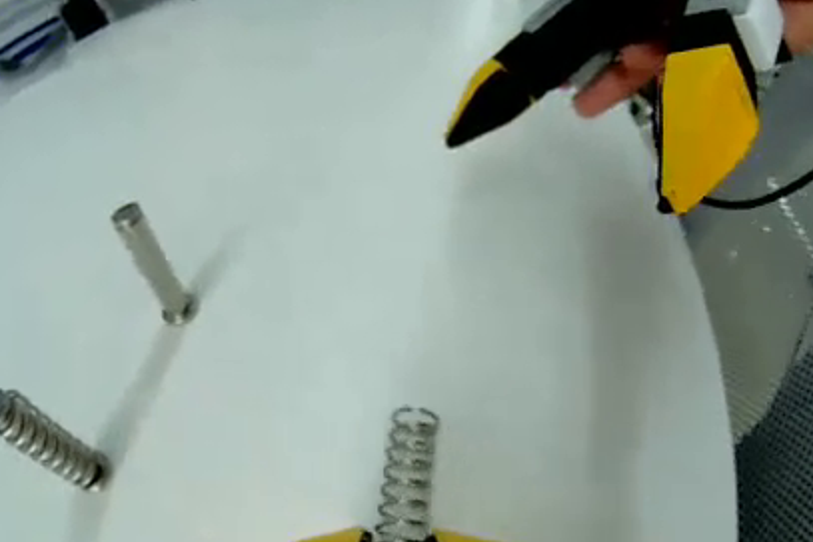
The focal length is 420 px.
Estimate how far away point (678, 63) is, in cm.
7.4
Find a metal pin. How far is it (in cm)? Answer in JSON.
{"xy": [176, 303], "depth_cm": 15.7}
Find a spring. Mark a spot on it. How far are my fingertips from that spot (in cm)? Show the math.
Where the fingertips would meet: at (402, 532), depth: about 11.6 cm
Spring: at (404, 529), depth: about 11.7 cm
Ahead = object depth - fingertip depth = 11.7 - 11.6 = 0.1 cm
Right of the fingertips: about 0.1 cm
Down from the fingertips: about 0.0 cm
Distance = sqrt(ahead^2 + right^2 + down^2) = sqrt(0.1^2 + 0.1^2 + 0.0^2) = 0.1 cm
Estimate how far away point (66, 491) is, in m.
0.119
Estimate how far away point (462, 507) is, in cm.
12.5
